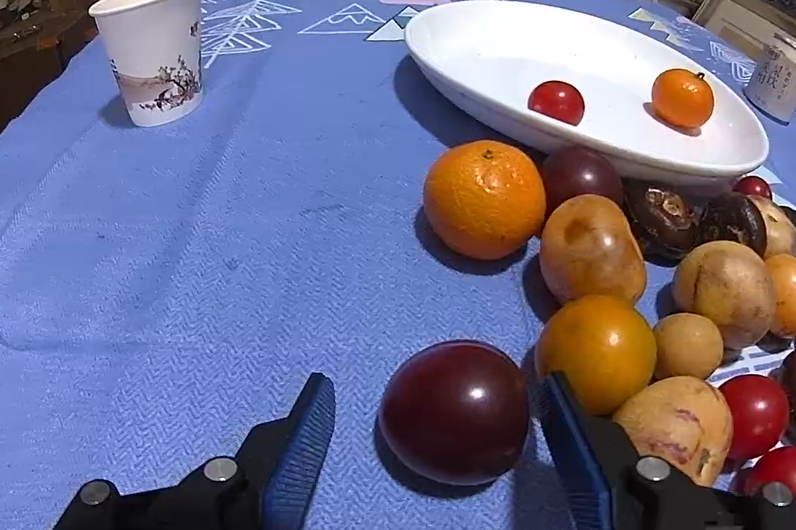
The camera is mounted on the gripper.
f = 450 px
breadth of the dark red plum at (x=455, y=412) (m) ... 0.037
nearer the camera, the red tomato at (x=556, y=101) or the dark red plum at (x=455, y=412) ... dark red plum
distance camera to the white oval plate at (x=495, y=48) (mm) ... 316
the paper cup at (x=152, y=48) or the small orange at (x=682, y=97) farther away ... small orange
